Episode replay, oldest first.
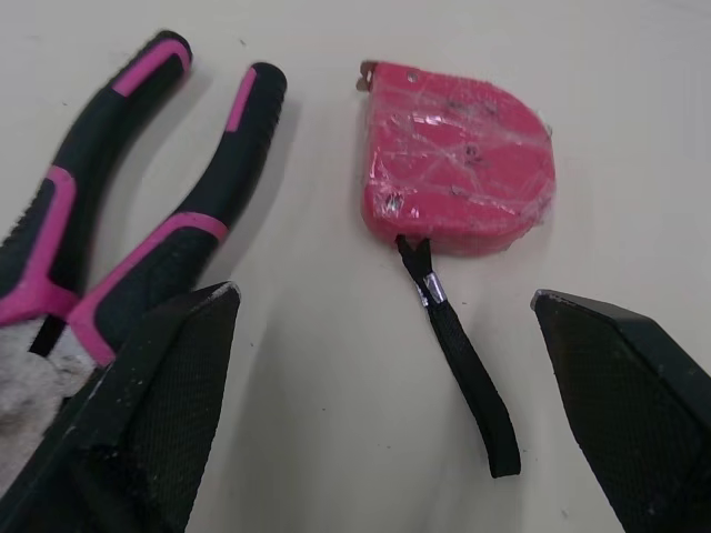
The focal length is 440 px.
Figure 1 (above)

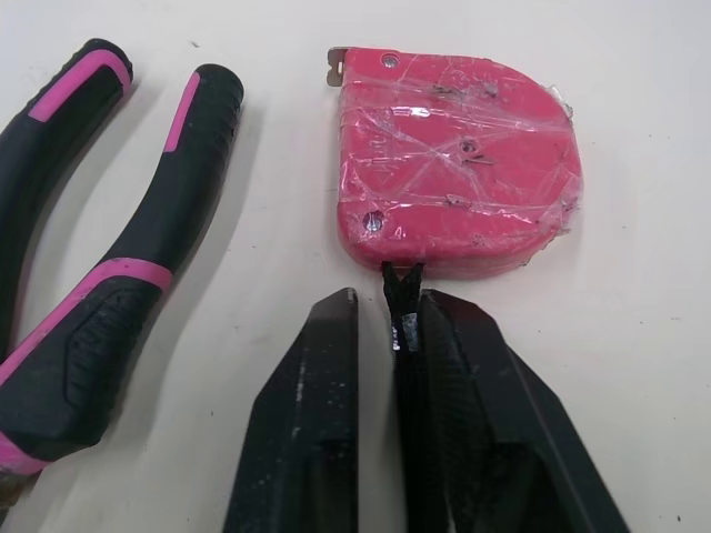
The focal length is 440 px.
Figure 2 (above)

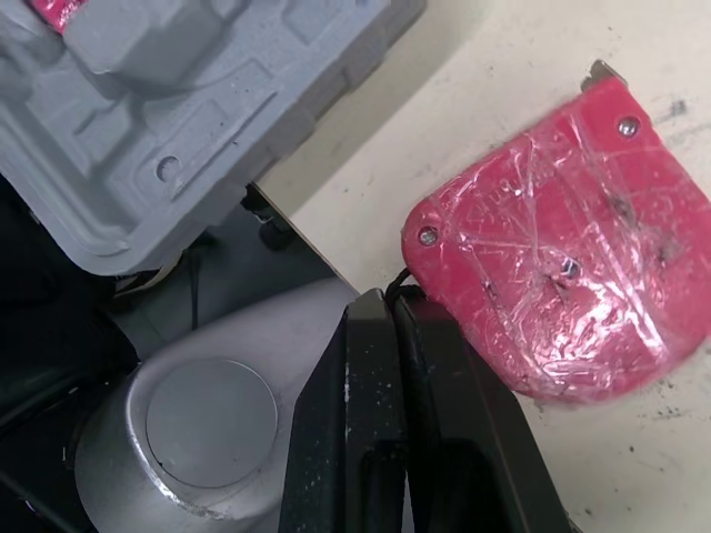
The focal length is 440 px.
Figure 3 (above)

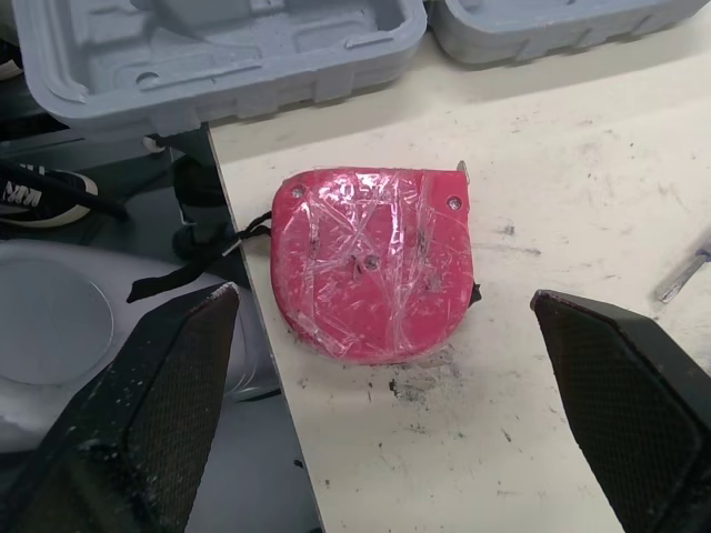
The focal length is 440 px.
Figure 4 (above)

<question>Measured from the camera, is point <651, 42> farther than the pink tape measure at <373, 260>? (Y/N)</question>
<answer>Y.</answer>
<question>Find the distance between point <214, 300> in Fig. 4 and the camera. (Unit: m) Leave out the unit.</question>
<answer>0.087</answer>
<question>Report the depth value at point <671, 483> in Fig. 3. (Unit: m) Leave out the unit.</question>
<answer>0.095</answer>
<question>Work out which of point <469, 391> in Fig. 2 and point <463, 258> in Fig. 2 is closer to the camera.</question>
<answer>point <469, 391> in Fig. 2</answer>
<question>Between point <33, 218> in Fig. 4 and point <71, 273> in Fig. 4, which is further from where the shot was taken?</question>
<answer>point <33, 218> in Fig. 4</answer>
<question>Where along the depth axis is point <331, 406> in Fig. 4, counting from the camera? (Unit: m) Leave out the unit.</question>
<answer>0.124</answer>
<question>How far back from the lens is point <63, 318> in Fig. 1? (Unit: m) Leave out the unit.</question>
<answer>0.100</answer>
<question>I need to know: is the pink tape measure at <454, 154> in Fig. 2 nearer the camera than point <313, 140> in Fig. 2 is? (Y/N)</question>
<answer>Y.</answer>
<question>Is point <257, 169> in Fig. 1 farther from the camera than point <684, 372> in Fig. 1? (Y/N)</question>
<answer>Y.</answer>
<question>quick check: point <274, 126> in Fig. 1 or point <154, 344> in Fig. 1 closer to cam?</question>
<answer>point <154, 344> in Fig. 1</answer>
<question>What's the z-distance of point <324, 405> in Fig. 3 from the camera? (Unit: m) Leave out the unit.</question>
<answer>0.062</answer>
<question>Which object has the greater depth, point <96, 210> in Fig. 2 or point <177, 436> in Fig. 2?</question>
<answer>point <96, 210> in Fig. 2</answer>
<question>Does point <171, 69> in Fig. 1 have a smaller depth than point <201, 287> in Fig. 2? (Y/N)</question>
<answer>N.</answer>
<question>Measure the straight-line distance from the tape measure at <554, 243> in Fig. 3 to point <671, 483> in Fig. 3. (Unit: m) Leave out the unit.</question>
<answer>0.061</answer>
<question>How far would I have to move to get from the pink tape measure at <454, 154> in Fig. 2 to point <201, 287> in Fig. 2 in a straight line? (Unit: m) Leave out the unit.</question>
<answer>0.067</answer>
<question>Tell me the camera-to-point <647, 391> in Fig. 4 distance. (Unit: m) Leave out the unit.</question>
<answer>0.064</answer>
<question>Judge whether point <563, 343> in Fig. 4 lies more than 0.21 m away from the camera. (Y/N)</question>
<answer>N.</answer>
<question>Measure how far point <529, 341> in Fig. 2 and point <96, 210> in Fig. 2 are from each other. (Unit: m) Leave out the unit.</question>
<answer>0.113</answer>
